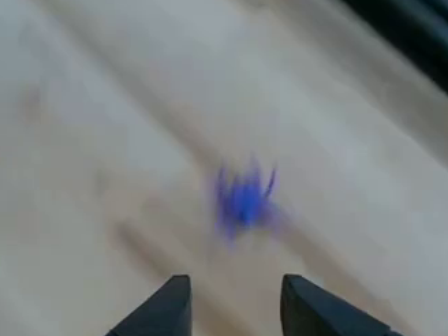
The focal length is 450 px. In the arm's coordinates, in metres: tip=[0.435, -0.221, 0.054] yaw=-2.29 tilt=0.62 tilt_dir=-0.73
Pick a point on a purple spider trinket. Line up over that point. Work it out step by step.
Purple spider trinket: pixel (245, 208)
Going straight down, the gripper lands at: (228, 308)
Offset right in the picture ~ 0.007 m
Offset up in the picture ~ 0.038 m
Picture right, in the arm's axes = (cos(yaw), sin(yaw)) = (cos(-2.29), sin(-2.29)) = (-0.659, -0.752)
Picture up, in the arm's axes = (-sin(yaw), cos(yaw)) = (0.752, -0.659)
Move = offset right * picture right + offset up * picture up = 0.007 * (-0.659, -0.752) + 0.038 * (0.752, -0.659) = (0.024, -0.030) m
New position = tip + move = (0.435, -0.221) + (0.024, -0.030) = (0.459, -0.251) m
Length of the move = sqrt(0.024**2 + (-0.030)**2) = 0.038 m
Lined up before the move (within 0.02 m)? 0.038 >= 0.02, so no
